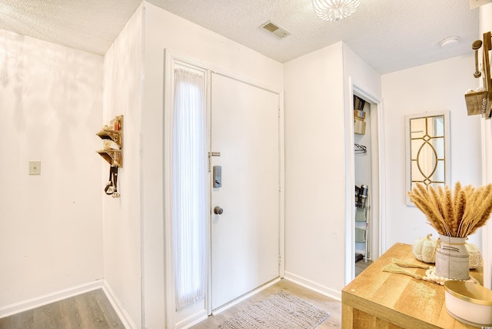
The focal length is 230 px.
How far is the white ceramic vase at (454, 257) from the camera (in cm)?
98.5
